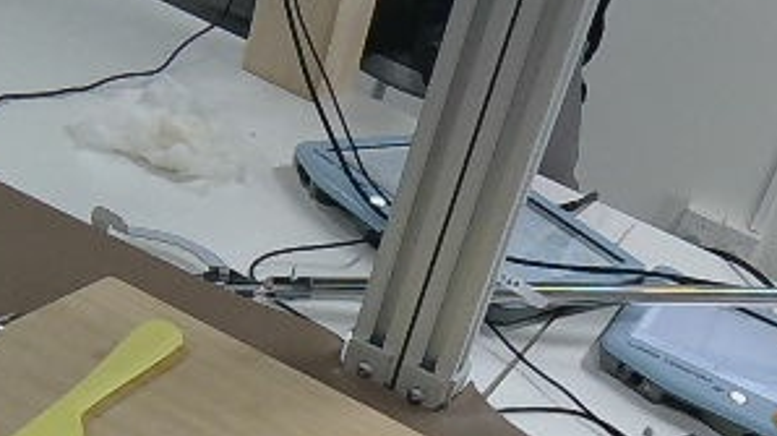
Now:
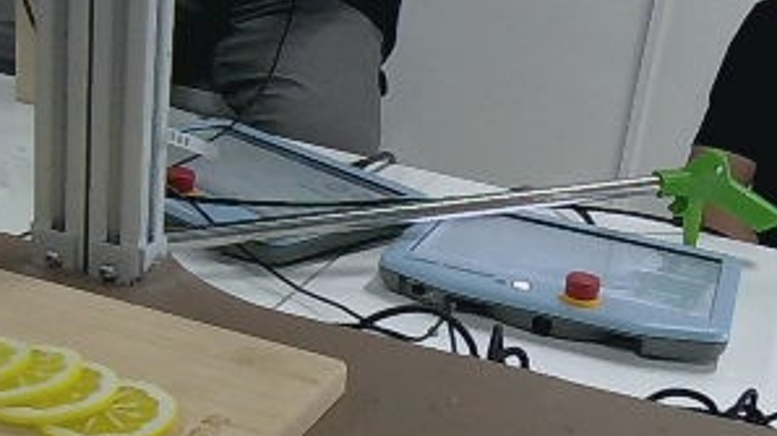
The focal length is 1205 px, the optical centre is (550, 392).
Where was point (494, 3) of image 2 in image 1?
out of view
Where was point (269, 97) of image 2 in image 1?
hidden
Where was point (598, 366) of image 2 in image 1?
out of view
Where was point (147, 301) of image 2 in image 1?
out of view
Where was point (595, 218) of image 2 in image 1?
out of view
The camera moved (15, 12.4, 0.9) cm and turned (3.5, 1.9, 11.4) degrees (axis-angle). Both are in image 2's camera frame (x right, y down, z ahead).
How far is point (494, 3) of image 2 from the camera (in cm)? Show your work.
Same point in image 1: out of view, so can't triangulate
Depth ≈ 248.5 cm
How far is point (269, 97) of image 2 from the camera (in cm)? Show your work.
Same point in image 1: hidden, so can't triangulate
Depth ≈ 148.9 cm
